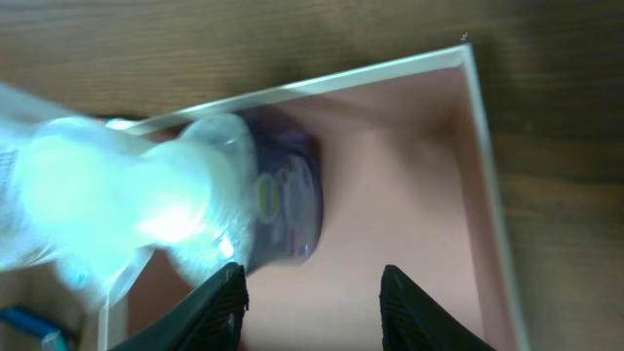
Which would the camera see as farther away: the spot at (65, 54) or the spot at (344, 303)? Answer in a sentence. Looking at the spot at (65, 54) and the spot at (344, 303), the one further back is the spot at (65, 54).
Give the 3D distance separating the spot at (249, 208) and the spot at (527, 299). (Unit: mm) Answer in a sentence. Measured in 3D, the distance from the spot at (249, 208) to the spot at (527, 299) is 167 millimeters.
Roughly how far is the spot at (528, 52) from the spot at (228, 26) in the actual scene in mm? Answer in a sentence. The spot at (528, 52) and the spot at (228, 26) sit about 235 millimeters from each other.
